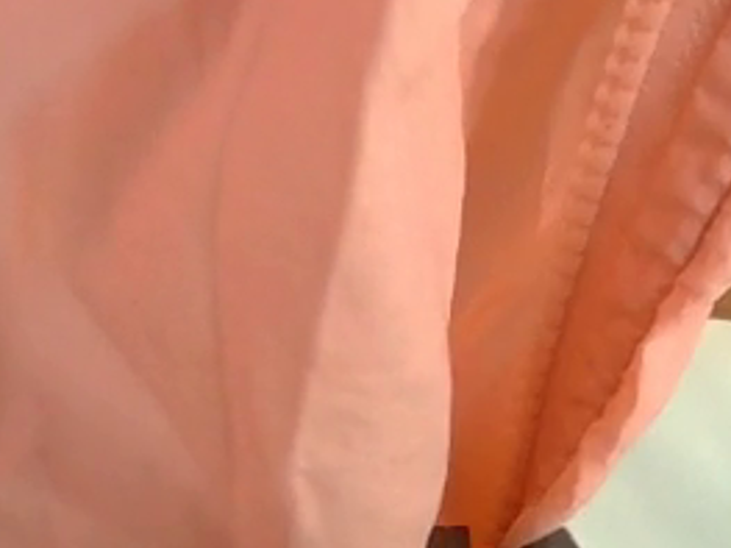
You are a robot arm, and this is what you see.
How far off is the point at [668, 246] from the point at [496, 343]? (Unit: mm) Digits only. 22
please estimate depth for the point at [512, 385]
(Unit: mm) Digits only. 132
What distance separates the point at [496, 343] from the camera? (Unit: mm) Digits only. 132
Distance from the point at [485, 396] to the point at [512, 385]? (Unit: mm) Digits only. 4
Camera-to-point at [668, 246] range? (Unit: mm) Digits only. 124
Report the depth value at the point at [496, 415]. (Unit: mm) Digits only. 133
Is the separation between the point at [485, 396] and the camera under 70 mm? no
